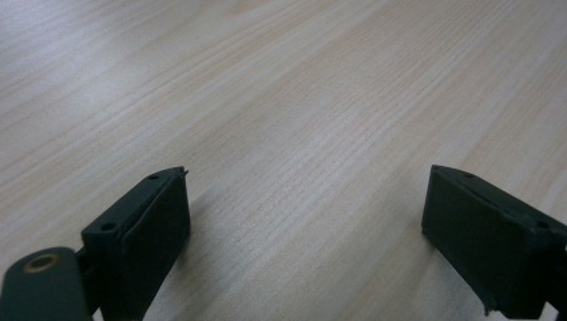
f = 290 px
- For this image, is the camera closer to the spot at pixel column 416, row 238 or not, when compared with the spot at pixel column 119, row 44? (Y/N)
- Y.
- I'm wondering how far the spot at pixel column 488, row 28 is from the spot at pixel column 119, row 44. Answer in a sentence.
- The 3D distance between the spot at pixel column 119, row 44 and the spot at pixel column 488, row 28 comes to 19.4 centimetres.
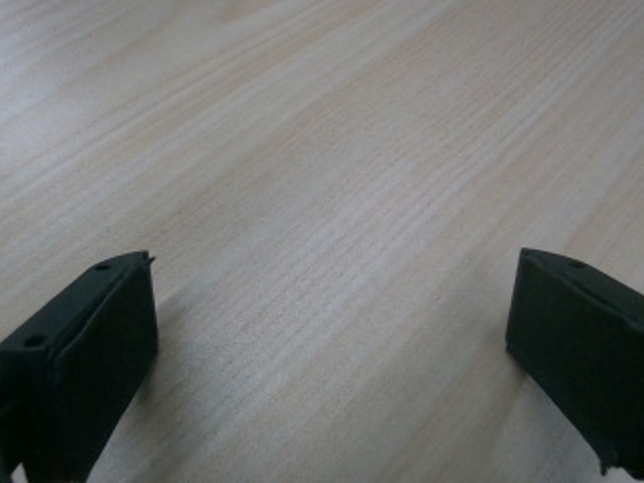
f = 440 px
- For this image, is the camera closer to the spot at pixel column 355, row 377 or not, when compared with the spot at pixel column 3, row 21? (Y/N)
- Y.
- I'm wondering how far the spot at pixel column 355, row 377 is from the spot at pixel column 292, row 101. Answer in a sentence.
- The 3D distance between the spot at pixel column 292, row 101 and the spot at pixel column 355, row 377 comes to 8.7 centimetres.
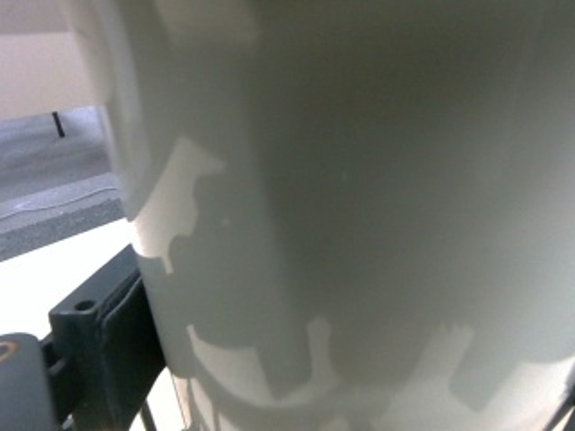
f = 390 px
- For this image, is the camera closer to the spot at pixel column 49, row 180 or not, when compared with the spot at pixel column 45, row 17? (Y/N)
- N.
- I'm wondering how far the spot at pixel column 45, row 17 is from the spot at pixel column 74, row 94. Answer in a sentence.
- The 3D distance between the spot at pixel column 74, row 94 and the spot at pixel column 45, row 17 comes to 25.0 centimetres.
